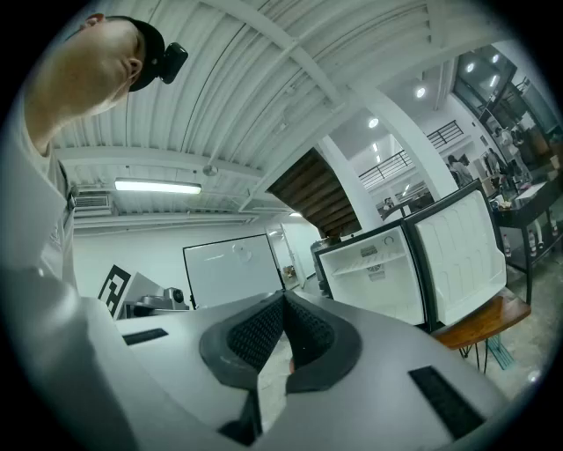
Out of the spot at pixel (232, 156) and the spot at pixel (323, 211), which one is the farther away?
Answer:
The spot at pixel (323, 211).
Is it more than 5 meters from the camera to the spot at pixel (339, 141)? True or false?
Answer:
False.
camera to the spot at pixel (254, 171) distance pls
Answer:
2.17 meters.
